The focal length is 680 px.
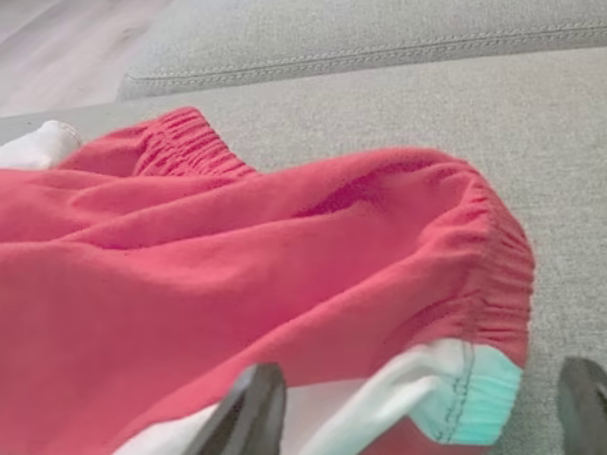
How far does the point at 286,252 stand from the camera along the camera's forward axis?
154mm

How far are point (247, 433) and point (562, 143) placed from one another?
0.212 m

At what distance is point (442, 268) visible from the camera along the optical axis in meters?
0.136

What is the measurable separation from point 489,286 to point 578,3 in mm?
474

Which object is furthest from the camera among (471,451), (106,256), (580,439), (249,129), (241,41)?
(241,41)

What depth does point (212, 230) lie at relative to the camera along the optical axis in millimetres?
166

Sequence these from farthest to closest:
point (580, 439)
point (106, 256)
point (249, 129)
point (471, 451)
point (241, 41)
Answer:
point (241, 41) > point (249, 129) > point (106, 256) > point (471, 451) > point (580, 439)

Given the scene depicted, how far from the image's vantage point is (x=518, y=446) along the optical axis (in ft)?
0.489

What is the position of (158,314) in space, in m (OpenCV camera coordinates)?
(-0.031, 0.019, 0.154)

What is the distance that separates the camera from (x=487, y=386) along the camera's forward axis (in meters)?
0.134

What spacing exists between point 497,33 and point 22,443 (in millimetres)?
482

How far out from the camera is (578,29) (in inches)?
20.75

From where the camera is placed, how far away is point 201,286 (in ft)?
0.499

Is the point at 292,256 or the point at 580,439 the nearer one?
the point at 580,439

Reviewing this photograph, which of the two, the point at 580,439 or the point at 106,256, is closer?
the point at 580,439

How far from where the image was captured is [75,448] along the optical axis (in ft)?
0.522

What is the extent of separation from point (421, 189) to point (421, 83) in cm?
20.8

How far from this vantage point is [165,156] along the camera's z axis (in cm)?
21.9

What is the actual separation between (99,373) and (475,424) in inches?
3.36

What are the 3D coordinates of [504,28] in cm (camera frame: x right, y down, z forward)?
(15.8, -15.6, 54.2)

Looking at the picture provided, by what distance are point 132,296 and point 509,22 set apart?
0.470m

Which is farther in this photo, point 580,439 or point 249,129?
point 249,129

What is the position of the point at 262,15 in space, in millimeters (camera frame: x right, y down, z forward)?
(-32, -177, 619)
